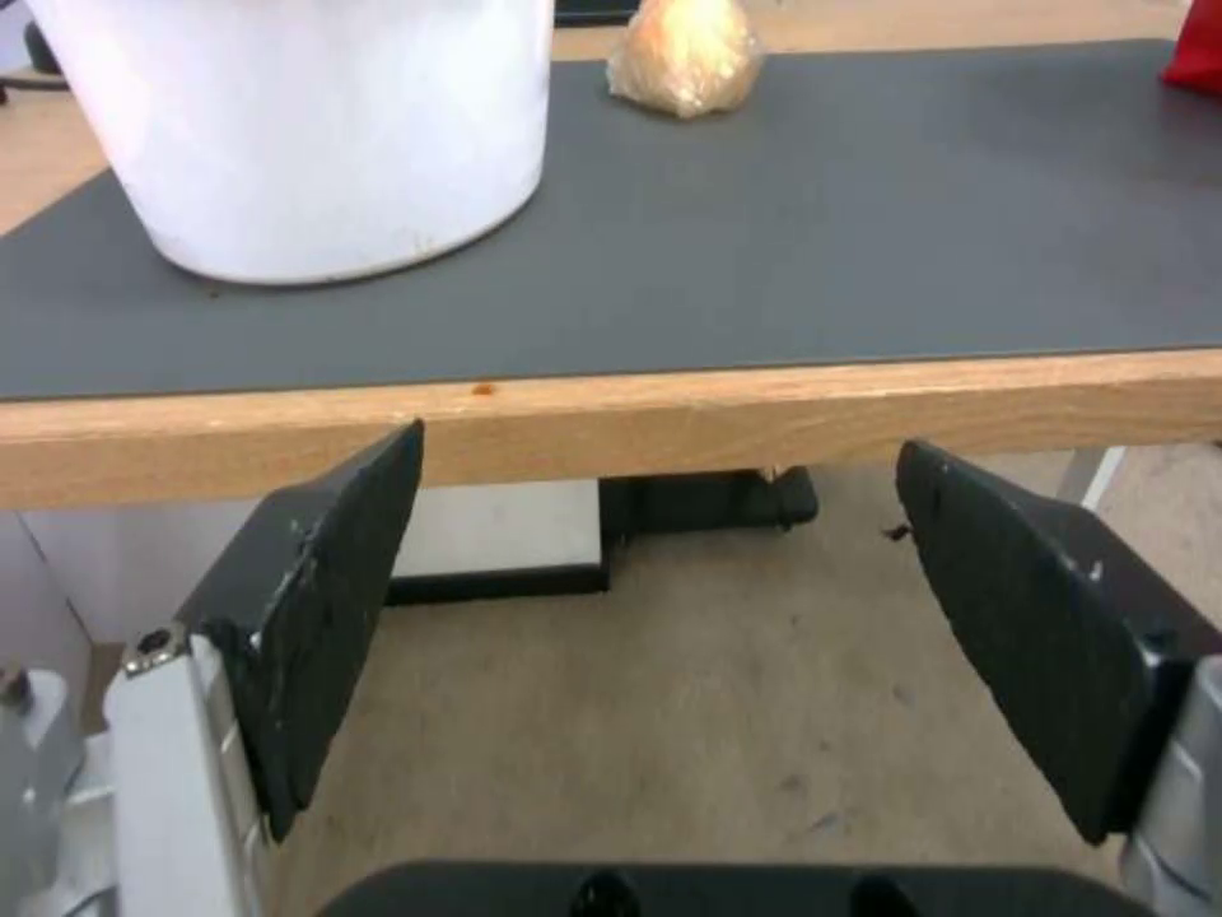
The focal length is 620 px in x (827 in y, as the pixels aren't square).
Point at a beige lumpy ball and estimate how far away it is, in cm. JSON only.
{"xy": [689, 55], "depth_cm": 38.7}
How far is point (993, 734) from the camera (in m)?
0.967
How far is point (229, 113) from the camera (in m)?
0.221
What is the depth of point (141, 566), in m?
1.099
